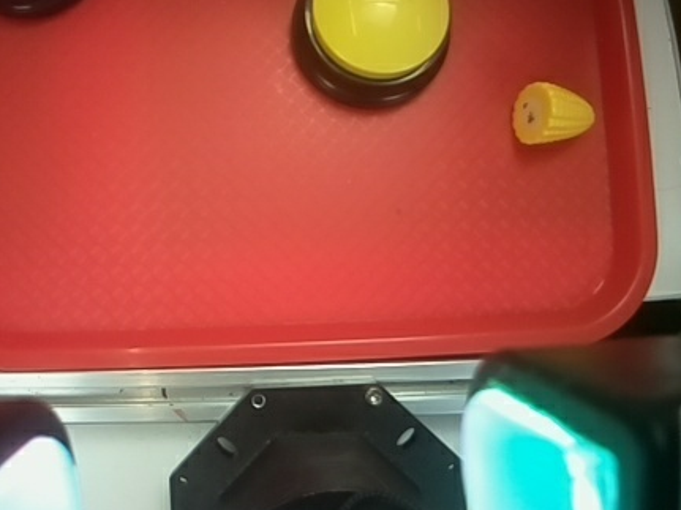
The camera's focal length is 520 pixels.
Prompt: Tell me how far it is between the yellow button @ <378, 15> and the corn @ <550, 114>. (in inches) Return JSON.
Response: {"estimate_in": 4.2}

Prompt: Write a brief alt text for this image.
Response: Wrist camera view of a tray holding two yellow items

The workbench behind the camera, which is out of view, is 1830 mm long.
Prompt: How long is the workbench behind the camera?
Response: The workbench behind the camera is 1830 mm long.

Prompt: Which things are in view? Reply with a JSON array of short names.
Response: ["red tray", "yellow push button with a dark base", "yellow toy corn piece", "black mounting plate", "gripper fingers", "metal rail"]

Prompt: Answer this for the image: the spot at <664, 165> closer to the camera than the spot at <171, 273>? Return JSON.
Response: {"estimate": false}

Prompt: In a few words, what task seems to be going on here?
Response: Tabletop manipulation of objects on a tray

